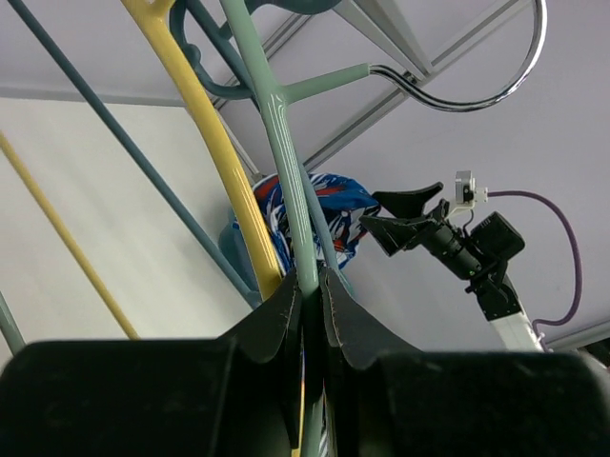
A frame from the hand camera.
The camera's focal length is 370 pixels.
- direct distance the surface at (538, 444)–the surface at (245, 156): 102.1 cm
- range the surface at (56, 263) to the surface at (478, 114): 85.5 cm
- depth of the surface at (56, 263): 48.9 cm
